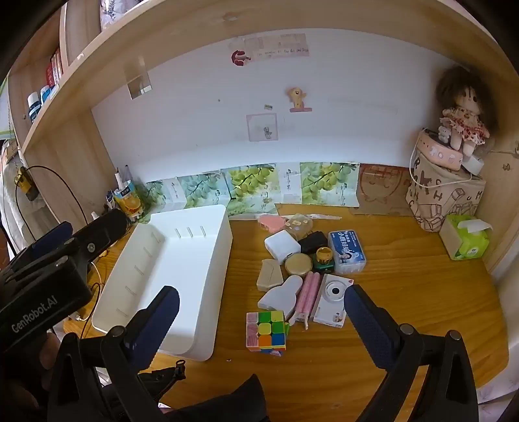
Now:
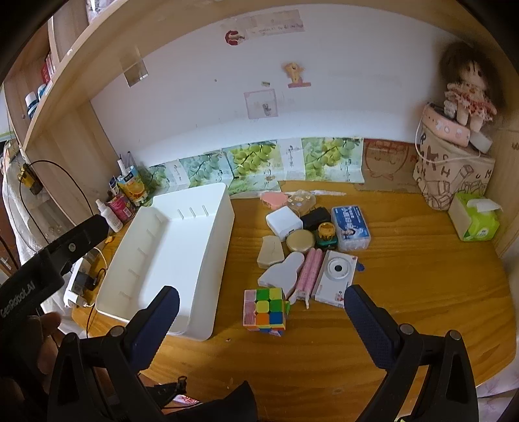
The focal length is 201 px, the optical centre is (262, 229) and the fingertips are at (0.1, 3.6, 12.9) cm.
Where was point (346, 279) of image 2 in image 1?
[343, 302]
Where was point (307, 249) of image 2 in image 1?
[305, 272]
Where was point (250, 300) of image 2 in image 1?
[252, 323]
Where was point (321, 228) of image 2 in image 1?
[319, 252]
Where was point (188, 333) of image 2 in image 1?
[192, 354]
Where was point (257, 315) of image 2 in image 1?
[260, 336]
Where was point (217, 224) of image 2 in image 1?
[218, 246]
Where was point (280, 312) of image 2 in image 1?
[282, 333]
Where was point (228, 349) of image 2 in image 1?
[229, 369]
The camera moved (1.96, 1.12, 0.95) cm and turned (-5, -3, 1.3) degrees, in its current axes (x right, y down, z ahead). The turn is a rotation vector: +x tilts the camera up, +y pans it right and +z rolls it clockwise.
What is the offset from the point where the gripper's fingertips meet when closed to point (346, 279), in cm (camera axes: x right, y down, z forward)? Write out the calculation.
Same point in image 1: (343, 302)
Lens distortion: too large to triangulate
Estimated depth ≈ 28.8 cm
Right of the camera ≈ 13.1 cm
Down from the camera ≈ 8.0 cm
From the fingertips = (right, down, depth) − fingertips = (13.1, 8.0, 28.8) − (0.1, 3.6, 12.9) = (13.0, 4.4, 15.9) cm
Between the fingers? no
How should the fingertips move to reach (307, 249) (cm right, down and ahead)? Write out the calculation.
Same point in image 1: (305, 272)
Lens distortion: small
With the camera's turn undone = (305, 272) rotated by (5, 3, -1.3) degrees = (316, 253)
Shift in x = 316 − 307 = 9 px, too small to triangulate
Estimated depth ≈ 35.0 cm
Right of the camera = (x − centre x) × depth ÷ focal length = (307 − 262) × 35.0 ÷ 201 = 7.8 cm
Down from the camera = (y − centre y) × depth ÷ focal length = (249 − 229) × 35.0 ÷ 201 = 3.5 cm
From the fingertips = (right, down, depth) − fingertips = (7.8, 3.5, 35.0) − (0.1, 3.6, 12.9) = (7.7, -0.1, 22.1) cm
Between the fingers? no
